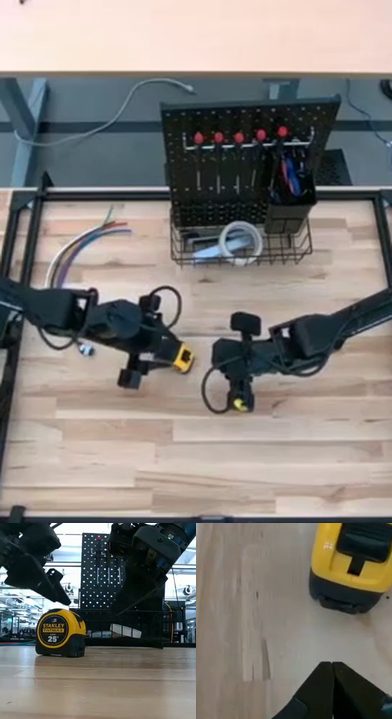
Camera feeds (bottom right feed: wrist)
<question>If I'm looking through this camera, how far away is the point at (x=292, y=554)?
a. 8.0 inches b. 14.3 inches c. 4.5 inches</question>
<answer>a</answer>
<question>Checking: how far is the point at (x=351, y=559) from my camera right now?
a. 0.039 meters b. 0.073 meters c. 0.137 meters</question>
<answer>c</answer>
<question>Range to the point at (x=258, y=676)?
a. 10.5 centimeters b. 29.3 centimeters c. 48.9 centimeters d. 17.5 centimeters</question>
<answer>d</answer>
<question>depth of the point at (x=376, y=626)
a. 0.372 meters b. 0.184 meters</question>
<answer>b</answer>
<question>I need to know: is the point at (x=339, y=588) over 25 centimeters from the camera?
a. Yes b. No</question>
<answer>b</answer>
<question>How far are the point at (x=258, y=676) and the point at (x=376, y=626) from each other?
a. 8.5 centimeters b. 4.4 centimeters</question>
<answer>a</answer>
